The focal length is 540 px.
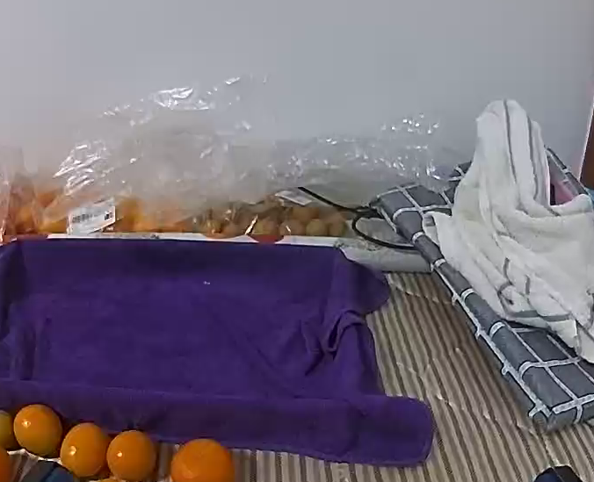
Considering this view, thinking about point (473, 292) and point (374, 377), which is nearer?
point (374, 377)

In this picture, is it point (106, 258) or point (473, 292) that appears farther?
point (106, 258)

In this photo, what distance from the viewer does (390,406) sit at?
1.074ft

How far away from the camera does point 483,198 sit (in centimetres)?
47.4

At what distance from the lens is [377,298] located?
482mm

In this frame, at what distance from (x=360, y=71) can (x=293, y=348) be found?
361 mm

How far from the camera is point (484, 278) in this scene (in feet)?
1.424

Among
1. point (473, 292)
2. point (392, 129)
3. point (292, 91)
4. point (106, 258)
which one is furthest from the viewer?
point (292, 91)

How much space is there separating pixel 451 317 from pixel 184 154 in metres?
0.329

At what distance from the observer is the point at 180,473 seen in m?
0.288

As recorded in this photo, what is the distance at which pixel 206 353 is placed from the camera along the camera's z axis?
16.13 inches

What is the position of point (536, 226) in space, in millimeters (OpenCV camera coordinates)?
(196, -16, 415)

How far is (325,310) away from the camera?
0.443 m

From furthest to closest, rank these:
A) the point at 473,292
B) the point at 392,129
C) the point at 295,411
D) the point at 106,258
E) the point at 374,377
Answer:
1. the point at 392,129
2. the point at 106,258
3. the point at 473,292
4. the point at 374,377
5. the point at 295,411

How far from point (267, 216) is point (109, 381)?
0.852 feet

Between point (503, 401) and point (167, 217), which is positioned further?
point (167, 217)

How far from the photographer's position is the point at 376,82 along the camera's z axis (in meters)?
0.627

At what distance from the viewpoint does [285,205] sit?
0.582 metres

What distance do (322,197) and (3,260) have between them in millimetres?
344

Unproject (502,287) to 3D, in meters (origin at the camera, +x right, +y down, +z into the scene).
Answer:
(0.168, 0.035, 0.422)

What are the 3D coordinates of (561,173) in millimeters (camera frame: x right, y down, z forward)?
(277, -78, 521)

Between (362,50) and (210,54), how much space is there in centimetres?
17.6

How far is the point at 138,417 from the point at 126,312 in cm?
14.6
